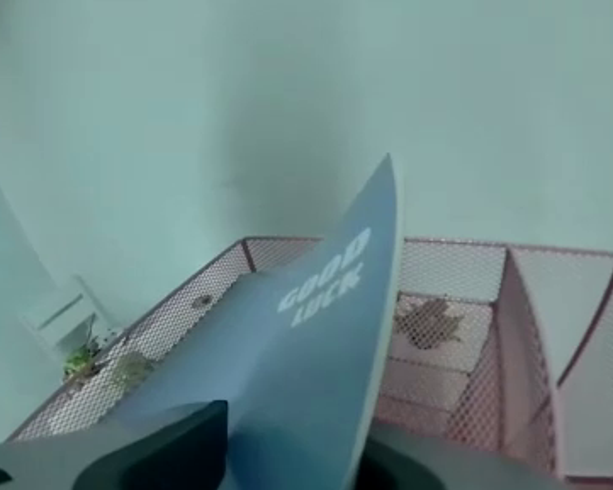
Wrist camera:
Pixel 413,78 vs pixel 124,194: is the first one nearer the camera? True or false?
True
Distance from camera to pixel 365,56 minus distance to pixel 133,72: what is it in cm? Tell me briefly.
-11.0 centimetres.
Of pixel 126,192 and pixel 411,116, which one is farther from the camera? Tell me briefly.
I think pixel 126,192.
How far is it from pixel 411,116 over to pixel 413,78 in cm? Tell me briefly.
Around 5.3 centimetres, point to point.
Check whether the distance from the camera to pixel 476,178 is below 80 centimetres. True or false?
True
